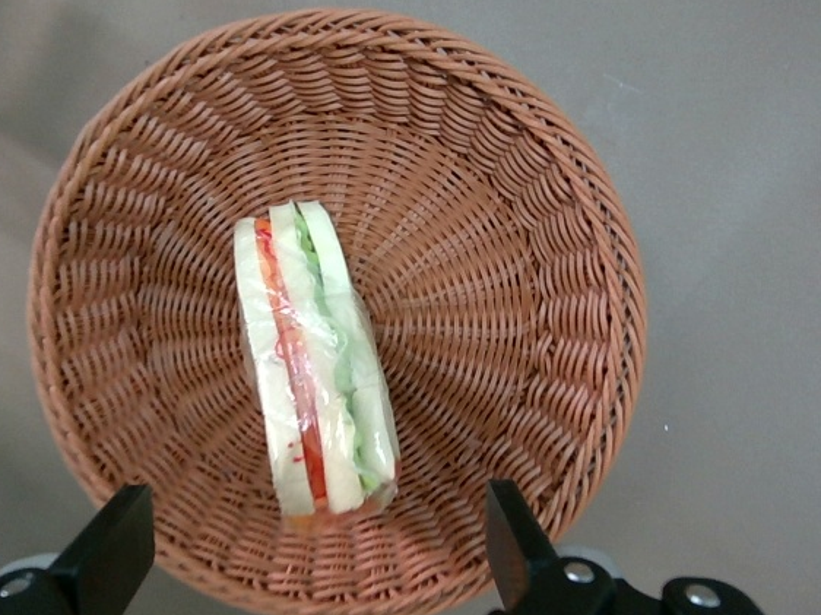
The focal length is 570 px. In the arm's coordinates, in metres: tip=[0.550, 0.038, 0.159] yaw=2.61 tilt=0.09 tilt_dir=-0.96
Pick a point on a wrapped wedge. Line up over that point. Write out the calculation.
Wrapped wedge: pixel (311, 364)
Going straight down, the gripper lands at: (336, 403)
Offset right in the picture ≈ -0.012 m
Offset up in the picture ≈ 0.012 m
Picture right, in the arm's axes = (cos(yaw), sin(yaw)) = (cos(2.61), sin(2.61)) = (-0.862, 0.507)
Picture up, in the arm's axes = (-sin(yaw), cos(yaw)) = (-0.507, -0.862)
Move = offset right × picture right + offset up × picture up = -0.012 × (-0.862, 0.507) + 0.012 × (-0.507, -0.862) = (0.004, -0.016) m
Target = tip + move = (0.550, 0.038) + (0.004, -0.016) = (0.554, 0.022) m
Length of the move = √(0.004² + (-0.016)²) = 0.016 m
Lined up before the move (within 0.02 m)? 0.016 < 0.02, so yes
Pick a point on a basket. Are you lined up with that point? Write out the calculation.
Basket: pixel (500, 260)
Going straight down, the gripper lands at: (336, 403)
Offset right in the picture ≈ 0.076 m
Offset up in the picture ≈ 0.046 m
Picture right, in the arm's axes = (cos(yaw), sin(yaw)) = (cos(2.61), sin(2.61)) = (-0.862, 0.507)
Picture up, in the arm's axes = (-sin(yaw), cos(yaw)) = (-0.507, -0.862)
Move = offset right × picture right + offset up × picture up = 0.076 × (-0.862, 0.507) + 0.046 × (-0.507, -0.862) = (-0.089, -0.001) m
Target = tip + move = (0.550, 0.038) + (-0.089, -0.001) = (0.461, 0.037) m
Length of the move = √((-0.089)² + (-0.001)²) = 0.089 m
Lined up (within 0.02 m)? 0.089 ≥ 0.02, so no
